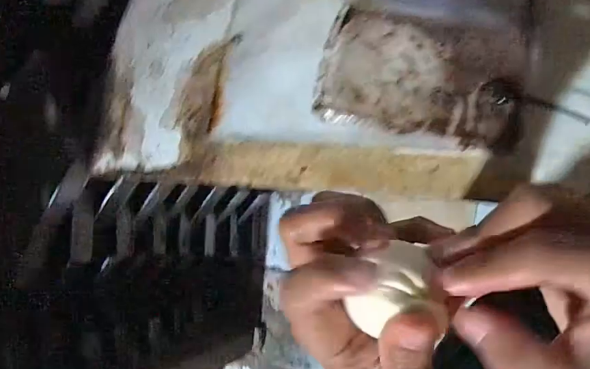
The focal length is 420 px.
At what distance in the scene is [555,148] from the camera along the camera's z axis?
1.500 ft

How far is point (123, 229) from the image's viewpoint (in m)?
0.962

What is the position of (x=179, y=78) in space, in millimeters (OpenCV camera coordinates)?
(-208, -182, 701)

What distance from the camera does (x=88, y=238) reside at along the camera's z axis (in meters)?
0.880

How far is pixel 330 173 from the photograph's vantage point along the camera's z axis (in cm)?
57.3

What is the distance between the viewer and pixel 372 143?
0.546 metres

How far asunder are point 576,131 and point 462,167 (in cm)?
16.3

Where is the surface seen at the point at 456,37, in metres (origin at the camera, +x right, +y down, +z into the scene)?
(0.209, -0.206, 0.519)

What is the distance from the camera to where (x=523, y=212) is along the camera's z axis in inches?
5.81

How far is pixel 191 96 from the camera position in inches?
27.00

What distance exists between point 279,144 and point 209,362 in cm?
123.1

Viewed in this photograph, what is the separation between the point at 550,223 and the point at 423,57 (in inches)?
17.61

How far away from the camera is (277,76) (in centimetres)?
62.0

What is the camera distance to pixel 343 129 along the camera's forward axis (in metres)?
0.559

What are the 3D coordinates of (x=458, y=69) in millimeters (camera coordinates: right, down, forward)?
(208, -158, 514)
